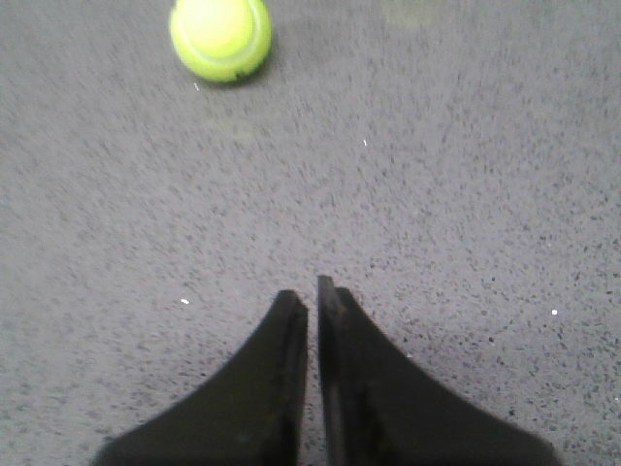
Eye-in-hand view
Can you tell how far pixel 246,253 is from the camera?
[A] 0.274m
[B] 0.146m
[A] 0.274m
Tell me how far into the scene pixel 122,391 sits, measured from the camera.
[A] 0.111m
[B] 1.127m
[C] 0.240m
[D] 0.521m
[C] 0.240m
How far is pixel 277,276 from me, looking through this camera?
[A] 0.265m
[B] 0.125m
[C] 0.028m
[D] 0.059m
[A] 0.265m
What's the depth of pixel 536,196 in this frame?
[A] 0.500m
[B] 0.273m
[B] 0.273m
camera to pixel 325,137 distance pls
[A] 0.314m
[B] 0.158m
[A] 0.314m
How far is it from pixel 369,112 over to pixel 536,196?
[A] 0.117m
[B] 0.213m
[A] 0.117m
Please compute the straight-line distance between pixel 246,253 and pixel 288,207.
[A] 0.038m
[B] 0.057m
[A] 0.038m
